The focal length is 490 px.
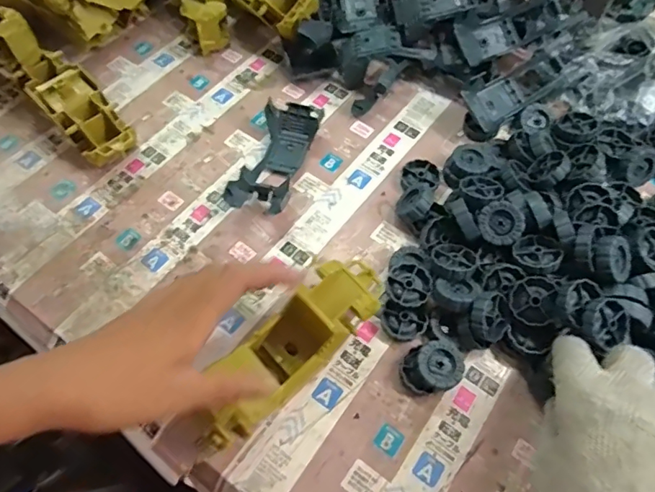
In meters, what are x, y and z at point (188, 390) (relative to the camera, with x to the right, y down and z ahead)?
(-0.084, 0.087, 0.299)

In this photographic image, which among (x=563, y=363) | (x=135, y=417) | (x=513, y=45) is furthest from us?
(x=513, y=45)

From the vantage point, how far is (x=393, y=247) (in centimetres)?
46.3

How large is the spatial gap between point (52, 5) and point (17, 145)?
153 millimetres

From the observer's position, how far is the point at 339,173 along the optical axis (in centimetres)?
50.8

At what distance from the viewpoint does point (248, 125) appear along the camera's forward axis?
538mm

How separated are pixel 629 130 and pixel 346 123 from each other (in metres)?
0.297

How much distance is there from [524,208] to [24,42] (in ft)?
1.733

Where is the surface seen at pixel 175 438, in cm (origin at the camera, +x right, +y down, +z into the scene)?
(-11.9, 15.1, 38.9)

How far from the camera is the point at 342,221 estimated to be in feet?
1.570

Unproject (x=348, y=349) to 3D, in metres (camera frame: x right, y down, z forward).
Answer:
(0.018, 0.087, 0.418)

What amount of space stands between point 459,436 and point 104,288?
1.078ft

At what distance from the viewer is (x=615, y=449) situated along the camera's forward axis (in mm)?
291

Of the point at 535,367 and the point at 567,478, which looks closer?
the point at 567,478

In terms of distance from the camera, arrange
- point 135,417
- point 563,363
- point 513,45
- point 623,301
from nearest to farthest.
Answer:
point 135,417 < point 563,363 < point 623,301 < point 513,45

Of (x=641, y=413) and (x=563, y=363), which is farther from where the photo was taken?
(x=563, y=363)

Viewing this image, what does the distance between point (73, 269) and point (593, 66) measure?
1.854 feet

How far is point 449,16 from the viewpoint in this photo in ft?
1.695

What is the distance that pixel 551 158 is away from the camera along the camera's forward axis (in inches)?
18.63

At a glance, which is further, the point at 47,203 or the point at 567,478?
the point at 47,203

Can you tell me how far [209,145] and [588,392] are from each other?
0.411 metres

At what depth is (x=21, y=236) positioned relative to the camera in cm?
47.2

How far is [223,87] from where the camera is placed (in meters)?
0.568
